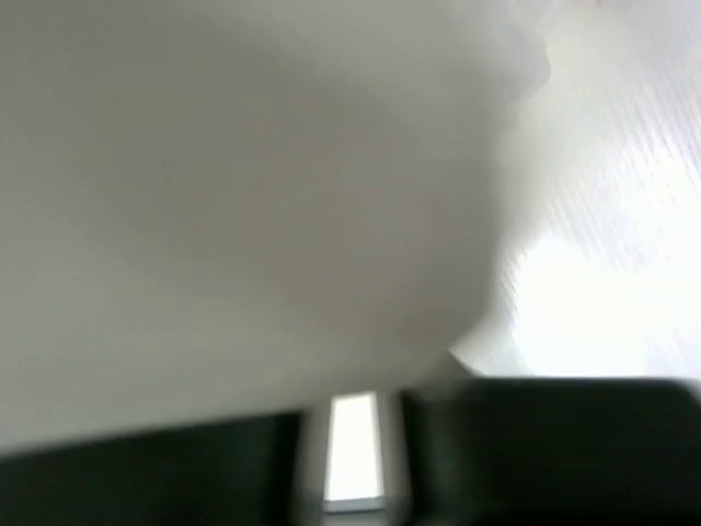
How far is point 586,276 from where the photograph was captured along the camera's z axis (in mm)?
227

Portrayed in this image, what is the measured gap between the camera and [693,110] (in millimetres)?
187

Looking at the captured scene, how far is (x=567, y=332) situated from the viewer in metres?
0.238

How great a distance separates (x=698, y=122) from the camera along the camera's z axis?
188 millimetres

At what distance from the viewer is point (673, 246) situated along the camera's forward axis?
0.678 feet

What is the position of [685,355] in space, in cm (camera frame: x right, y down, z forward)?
(17.7, 5.3, 21.7)

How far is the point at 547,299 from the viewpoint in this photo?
23.7 centimetres

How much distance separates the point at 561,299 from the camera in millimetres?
235

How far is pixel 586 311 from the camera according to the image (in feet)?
0.759

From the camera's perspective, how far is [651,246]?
0.690 ft
